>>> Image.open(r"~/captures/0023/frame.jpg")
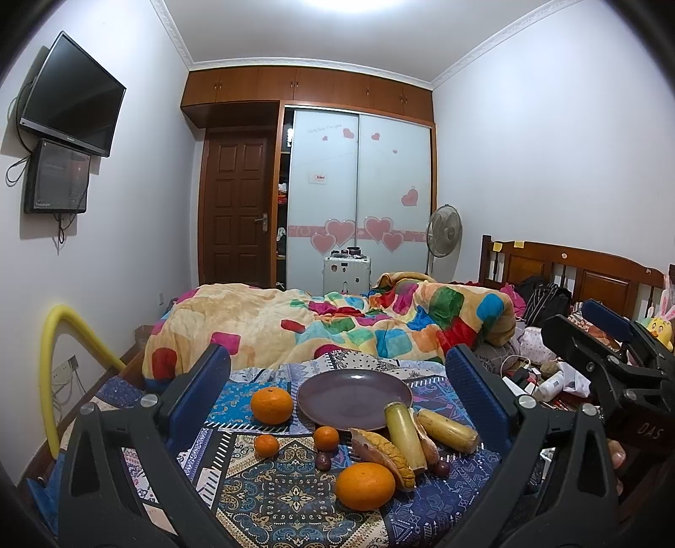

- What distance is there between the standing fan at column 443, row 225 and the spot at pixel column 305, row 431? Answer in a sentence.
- I get 6.2 feet.
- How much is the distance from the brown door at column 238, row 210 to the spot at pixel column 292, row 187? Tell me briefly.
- Around 2.8 feet, point to point.
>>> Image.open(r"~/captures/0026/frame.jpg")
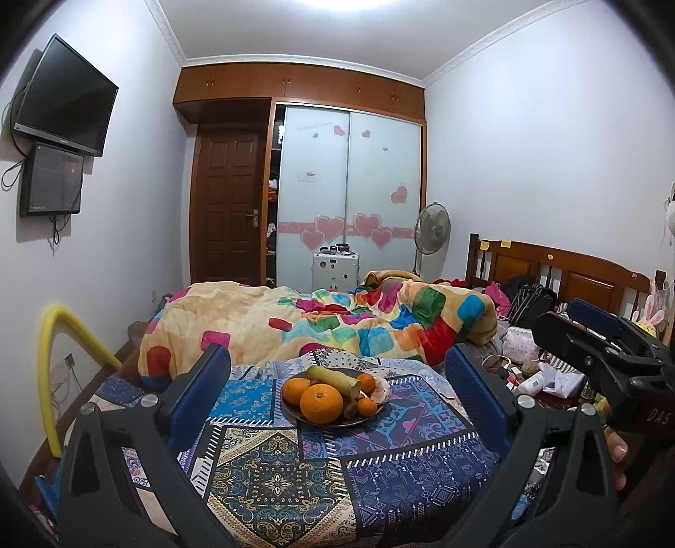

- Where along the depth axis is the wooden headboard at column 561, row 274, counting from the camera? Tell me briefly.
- 3.3 feet.
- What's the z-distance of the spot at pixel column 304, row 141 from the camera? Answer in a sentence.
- I'd estimate 7.0 feet.
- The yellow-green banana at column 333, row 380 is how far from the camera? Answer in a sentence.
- The camera is 1.3 feet from the yellow-green banana at column 333, row 380.
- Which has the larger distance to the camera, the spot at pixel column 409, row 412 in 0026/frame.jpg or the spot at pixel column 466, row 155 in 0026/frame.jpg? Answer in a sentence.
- My answer is the spot at pixel column 466, row 155 in 0026/frame.jpg.
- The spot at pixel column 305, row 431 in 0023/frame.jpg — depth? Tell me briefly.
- Close to 1.1 feet.
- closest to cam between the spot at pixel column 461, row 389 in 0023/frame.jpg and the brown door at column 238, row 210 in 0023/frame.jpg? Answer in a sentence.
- The closer one is the spot at pixel column 461, row 389 in 0023/frame.jpg.
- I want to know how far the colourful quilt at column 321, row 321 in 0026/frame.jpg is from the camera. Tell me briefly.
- About 3.2 feet from the camera.
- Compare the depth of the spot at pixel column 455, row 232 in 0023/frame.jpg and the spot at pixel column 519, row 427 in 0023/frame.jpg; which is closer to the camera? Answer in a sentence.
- That's the spot at pixel column 519, row 427 in 0023/frame.jpg.
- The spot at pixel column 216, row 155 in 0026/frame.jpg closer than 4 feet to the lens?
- no
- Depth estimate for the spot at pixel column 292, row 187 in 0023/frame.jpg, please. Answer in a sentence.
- It's roughly 7.2 feet from the lens.
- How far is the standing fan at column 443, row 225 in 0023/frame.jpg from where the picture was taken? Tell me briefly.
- Estimated at 6.2 feet.
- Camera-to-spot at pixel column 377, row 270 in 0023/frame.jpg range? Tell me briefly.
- Maybe 7.8 feet.
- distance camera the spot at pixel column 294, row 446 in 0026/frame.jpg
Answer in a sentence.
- The depth is 1.1 feet.
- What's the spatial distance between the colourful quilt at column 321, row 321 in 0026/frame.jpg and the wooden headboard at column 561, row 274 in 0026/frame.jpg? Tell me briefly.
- Just about 4.2 feet.
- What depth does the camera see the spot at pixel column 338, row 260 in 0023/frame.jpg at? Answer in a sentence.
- The camera is 6.5 feet from the spot at pixel column 338, row 260 in 0023/frame.jpg.
